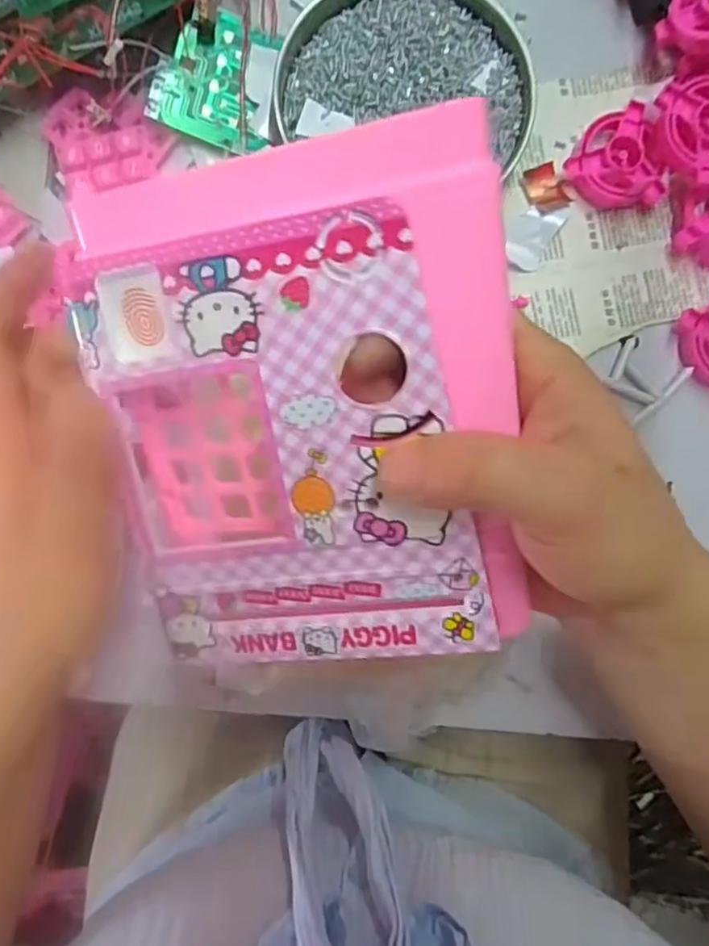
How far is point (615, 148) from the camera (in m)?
0.336
